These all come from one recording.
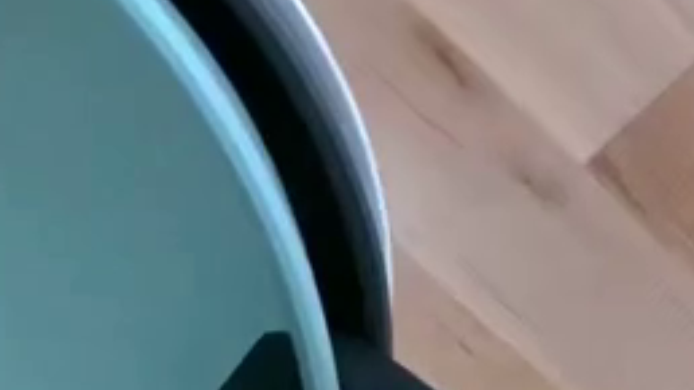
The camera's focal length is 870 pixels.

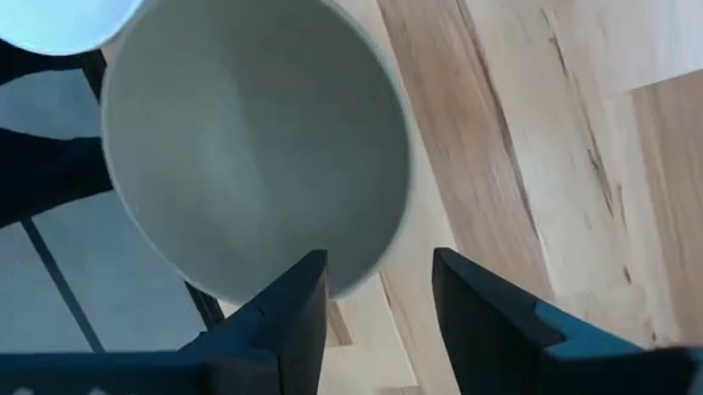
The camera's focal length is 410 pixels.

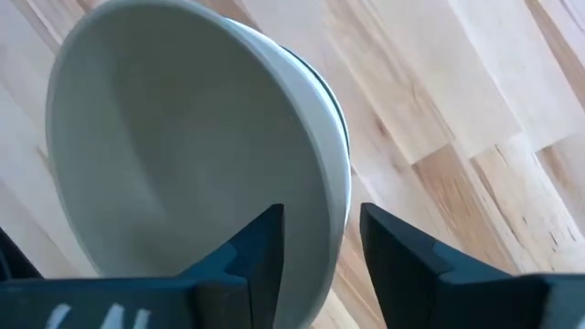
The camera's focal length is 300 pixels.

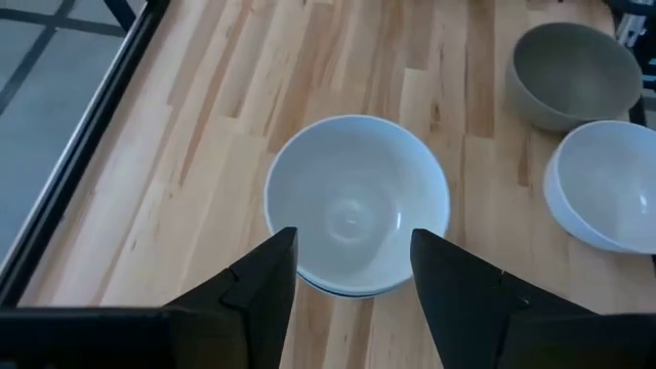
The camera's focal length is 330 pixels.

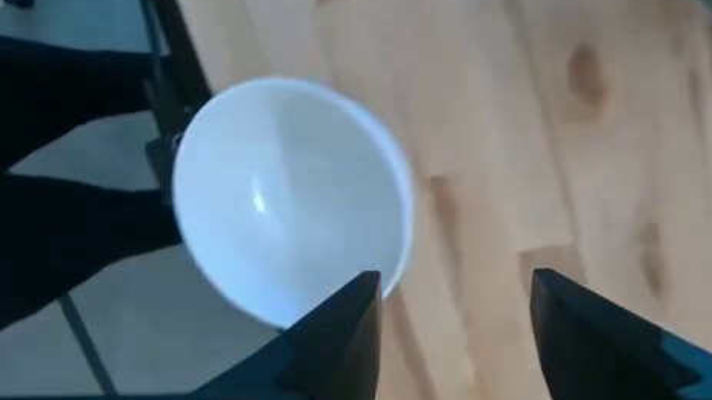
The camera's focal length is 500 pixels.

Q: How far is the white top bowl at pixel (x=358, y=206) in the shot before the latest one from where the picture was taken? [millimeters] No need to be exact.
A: That's 347 mm.
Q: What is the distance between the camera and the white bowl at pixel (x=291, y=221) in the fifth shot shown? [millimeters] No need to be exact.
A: Roughly 352 mm from the viewpoint.
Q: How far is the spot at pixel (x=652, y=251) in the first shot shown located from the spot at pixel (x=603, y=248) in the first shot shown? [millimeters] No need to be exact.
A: approx 12 mm
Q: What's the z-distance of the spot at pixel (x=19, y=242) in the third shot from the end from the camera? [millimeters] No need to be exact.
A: The depth is 373 mm.
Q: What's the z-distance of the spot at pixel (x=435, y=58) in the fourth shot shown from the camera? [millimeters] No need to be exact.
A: The depth is 510 mm.
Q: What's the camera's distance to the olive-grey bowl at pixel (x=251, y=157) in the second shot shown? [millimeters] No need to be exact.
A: About 240 mm.
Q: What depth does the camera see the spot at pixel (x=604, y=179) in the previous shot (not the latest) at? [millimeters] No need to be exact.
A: That's 400 mm.
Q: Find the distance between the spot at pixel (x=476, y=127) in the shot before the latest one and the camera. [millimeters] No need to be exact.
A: Estimated at 462 mm.
